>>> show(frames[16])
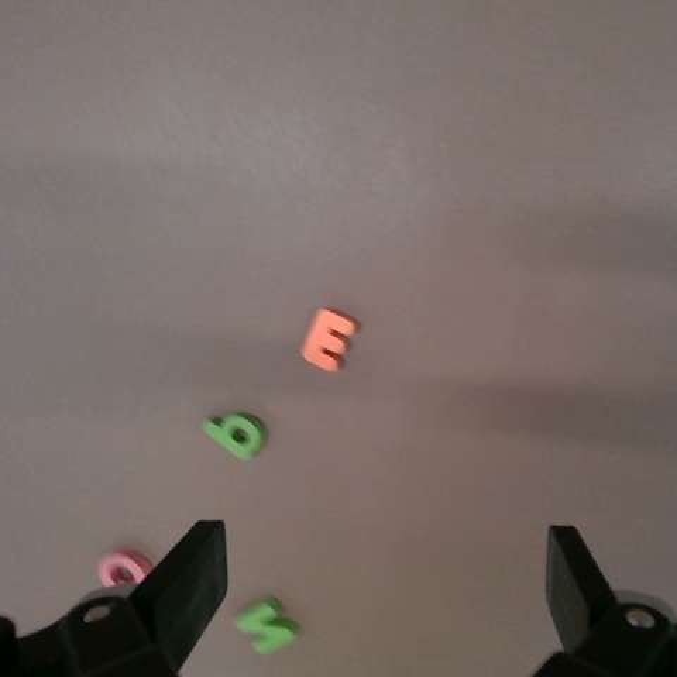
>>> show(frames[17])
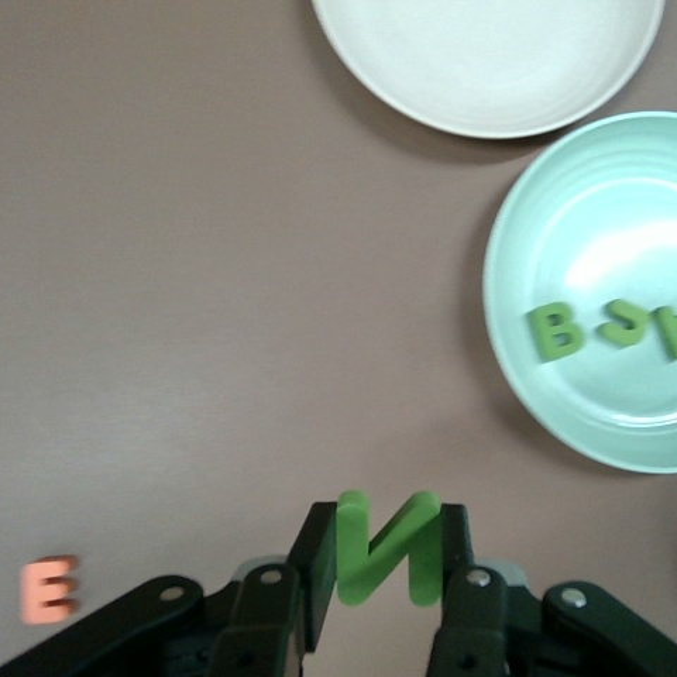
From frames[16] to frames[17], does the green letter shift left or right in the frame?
right
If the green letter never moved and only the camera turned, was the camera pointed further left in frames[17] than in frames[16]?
yes
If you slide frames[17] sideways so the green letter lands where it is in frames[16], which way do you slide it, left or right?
left
